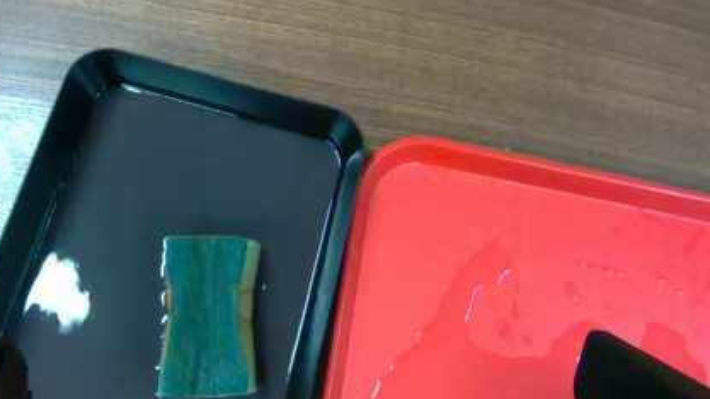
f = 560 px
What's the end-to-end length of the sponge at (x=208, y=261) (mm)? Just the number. 89
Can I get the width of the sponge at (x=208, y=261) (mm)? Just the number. 47
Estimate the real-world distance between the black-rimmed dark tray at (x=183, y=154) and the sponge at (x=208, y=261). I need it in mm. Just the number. 81
